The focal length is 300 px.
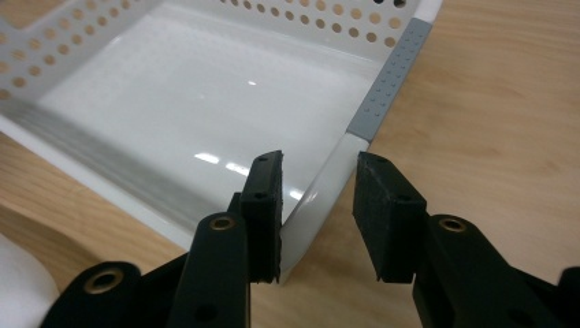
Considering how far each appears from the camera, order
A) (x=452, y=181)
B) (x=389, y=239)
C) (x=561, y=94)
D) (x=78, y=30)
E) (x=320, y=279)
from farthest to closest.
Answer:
1. (x=78, y=30)
2. (x=561, y=94)
3. (x=452, y=181)
4. (x=320, y=279)
5. (x=389, y=239)

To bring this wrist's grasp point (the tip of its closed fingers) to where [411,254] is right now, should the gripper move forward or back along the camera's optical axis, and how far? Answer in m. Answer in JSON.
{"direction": "back", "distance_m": 0.036}

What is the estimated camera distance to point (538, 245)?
0.538 ft

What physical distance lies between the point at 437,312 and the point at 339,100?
0.603ft

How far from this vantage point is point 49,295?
16.2 centimetres

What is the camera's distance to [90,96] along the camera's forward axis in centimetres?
25.9

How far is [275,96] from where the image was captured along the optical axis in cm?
23.8

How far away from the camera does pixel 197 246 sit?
62 millimetres

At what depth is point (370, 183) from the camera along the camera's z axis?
0.291 ft

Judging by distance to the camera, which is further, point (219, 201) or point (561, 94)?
point (561, 94)

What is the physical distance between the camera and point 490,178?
0.187 m

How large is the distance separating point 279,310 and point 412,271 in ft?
0.337

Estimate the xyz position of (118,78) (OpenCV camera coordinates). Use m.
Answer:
(-0.155, -0.077, 0.268)

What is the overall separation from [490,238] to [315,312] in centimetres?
10.8

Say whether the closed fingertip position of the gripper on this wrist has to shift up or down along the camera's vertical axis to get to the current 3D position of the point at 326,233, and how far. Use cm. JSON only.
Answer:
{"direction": "down", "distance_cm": 3.5}

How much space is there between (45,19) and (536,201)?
382mm

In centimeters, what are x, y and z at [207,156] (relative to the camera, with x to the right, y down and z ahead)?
(-6.0, -0.5, 21.6)

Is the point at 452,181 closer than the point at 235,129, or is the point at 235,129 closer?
the point at 452,181

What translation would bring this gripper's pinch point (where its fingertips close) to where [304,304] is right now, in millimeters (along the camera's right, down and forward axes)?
(-1, 69, 47)

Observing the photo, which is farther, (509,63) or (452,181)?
(509,63)

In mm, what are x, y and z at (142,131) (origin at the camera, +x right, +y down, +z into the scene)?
(-116, -25, 234)

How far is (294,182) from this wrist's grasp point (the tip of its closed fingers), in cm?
8.4

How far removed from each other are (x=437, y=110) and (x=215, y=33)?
0.212 m

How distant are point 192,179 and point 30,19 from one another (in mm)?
312

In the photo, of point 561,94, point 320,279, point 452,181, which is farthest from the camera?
point 561,94

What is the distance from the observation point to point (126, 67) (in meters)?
0.274

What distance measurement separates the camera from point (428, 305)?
6.7 cm
